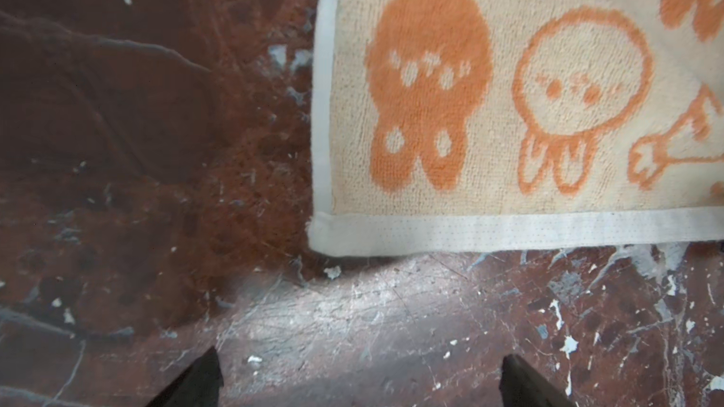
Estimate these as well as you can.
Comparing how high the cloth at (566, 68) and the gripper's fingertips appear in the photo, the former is higher.
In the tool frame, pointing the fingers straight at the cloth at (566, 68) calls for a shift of 8 cm right and 7 cm up.
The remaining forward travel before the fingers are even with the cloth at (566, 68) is 7 cm.
